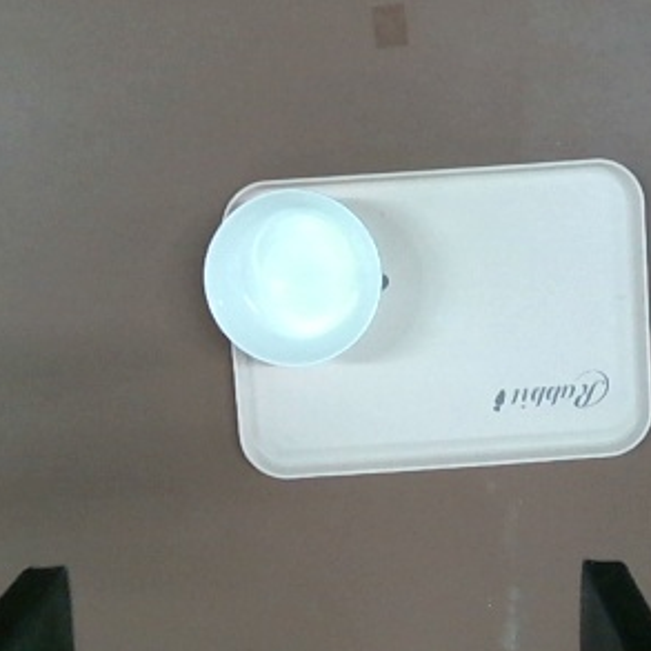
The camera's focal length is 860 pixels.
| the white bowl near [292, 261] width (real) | 4.7 inches |
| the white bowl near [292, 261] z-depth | 24.1 inches |
